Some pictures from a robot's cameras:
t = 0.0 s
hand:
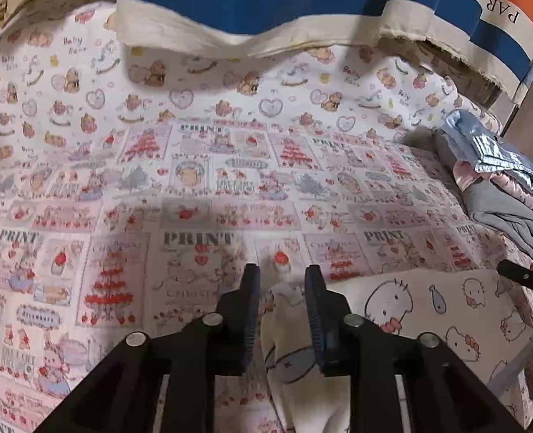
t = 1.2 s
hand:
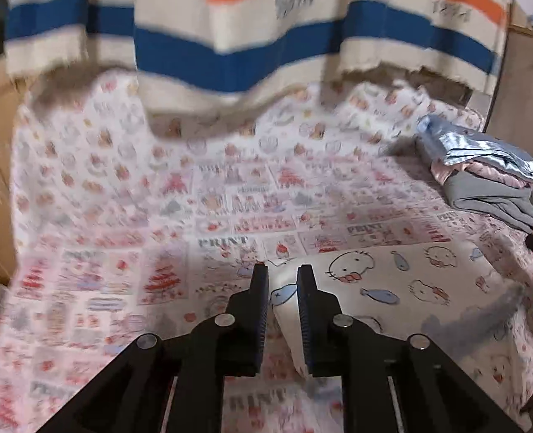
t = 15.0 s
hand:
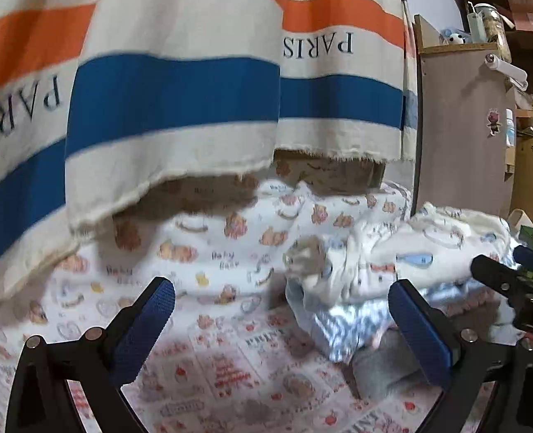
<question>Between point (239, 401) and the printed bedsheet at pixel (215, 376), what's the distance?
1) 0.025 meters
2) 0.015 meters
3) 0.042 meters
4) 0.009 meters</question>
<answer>3</answer>
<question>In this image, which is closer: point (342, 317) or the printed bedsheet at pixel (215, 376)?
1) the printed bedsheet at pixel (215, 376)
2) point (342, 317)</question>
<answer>2</answer>
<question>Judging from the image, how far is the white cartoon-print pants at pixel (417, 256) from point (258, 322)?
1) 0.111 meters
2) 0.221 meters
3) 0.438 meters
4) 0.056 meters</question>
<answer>2</answer>
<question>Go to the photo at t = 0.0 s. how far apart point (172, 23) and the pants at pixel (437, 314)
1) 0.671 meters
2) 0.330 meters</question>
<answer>2</answer>
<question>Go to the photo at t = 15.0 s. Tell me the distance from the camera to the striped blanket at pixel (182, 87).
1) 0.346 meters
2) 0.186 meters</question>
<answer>2</answer>
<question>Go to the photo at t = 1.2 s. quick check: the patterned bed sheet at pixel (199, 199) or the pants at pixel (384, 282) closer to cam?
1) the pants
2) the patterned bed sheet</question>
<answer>1</answer>
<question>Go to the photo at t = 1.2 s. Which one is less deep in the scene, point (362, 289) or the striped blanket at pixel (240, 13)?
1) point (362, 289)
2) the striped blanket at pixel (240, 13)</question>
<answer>1</answer>
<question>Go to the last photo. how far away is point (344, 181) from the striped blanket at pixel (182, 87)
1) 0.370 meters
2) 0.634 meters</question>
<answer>1</answer>
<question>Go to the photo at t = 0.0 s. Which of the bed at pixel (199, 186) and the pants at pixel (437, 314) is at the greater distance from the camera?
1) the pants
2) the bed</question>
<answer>2</answer>
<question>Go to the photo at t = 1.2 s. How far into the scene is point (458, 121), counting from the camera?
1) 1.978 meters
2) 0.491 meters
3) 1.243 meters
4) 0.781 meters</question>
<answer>2</answer>
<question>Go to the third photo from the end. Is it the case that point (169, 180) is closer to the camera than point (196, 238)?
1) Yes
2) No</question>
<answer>2</answer>
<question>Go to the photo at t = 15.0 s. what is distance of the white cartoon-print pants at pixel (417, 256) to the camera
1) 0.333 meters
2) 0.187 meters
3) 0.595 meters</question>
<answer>2</answer>
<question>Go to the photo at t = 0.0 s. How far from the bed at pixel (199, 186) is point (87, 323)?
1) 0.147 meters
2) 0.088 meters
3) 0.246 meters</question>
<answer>1</answer>
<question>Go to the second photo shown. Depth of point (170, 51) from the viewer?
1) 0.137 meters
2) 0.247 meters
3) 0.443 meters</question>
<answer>2</answer>
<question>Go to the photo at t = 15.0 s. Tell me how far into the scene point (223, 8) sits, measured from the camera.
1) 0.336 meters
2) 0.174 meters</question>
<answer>2</answer>
